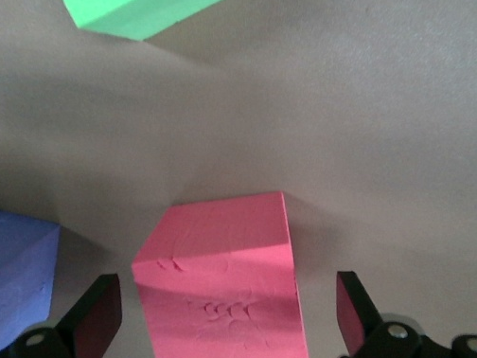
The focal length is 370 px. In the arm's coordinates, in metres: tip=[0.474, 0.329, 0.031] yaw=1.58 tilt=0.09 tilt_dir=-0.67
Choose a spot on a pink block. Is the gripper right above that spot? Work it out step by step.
Pink block: at (214, 271)
Spot straight below the gripper: (228, 278)
Offset right in the image: about -0.002 m
Offset up in the image: about 0.017 m
Image right, in the arm's axes = (cos(yaw), sin(yaw)) = (cos(1.58), sin(1.58)) = (-0.009, 1.000)
Image up, in the arm's axes = (-sin(yaw), cos(yaw)) = (-1.000, -0.009)
Move = offset right * image right + offset up * image up = -0.002 * (-0.009, 1.000) + 0.017 * (-1.000, -0.009) = (-0.017, -0.002) m
Target = tip + move = (0.474, 0.329) + (-0.017, -0.002) = (0.457, 0.327) m
Distance to move = sqrt((-0.017)^2 + (-0.002)^2) = 0.017 m
Lined up (within 0.02 m)? 0.017 < 0.02, so yes
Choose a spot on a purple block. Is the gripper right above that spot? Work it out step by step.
Purple block: at (1, 252)
Spot straight below the gripper: (228, 278)
Offset right in the image: about -0.105 m
Offset up in the image: about 0.011 m
Image right, in the arm's axes = (cos(yaw), sin(yaw)) = (cos(1.58), sin(1.58)) = (-0.009, 1.000)
Image up, in the arm's axes = (-sin(yaw), cos(yaw)) = (-1.000, -0.009)
Move = offset right * image right + offset up * image up = -0.105 * (-0.009, 1.000) + 0.011 * (-1.000, -0.009) = (-0.010, -0.105) m
Target = tip + move = (0.474, 0.329) + (-0.010, -0.105) = (0.464, 0.224) m
Distance to move = sqrt((-0.010)^2 + (-0.105)^2) = 0.105 m
Lined up (within 0.02 m)? 0.105 >= 0.02, so no
